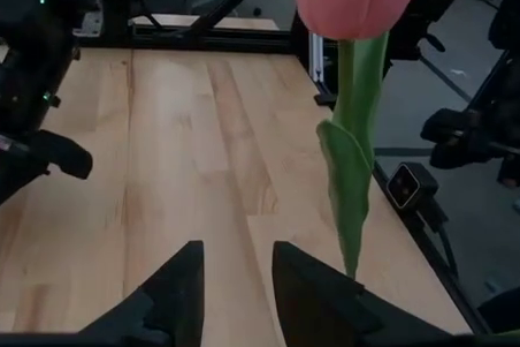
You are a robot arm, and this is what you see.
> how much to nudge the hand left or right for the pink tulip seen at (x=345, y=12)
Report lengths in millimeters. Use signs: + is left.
-27
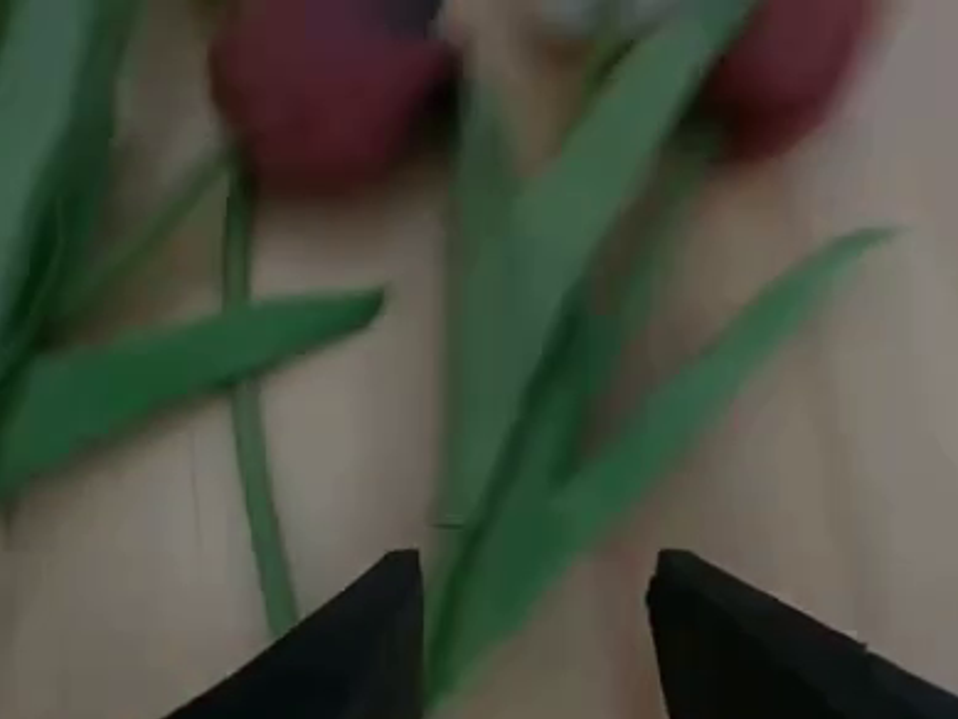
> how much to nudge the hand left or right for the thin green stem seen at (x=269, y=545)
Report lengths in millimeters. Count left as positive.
+45
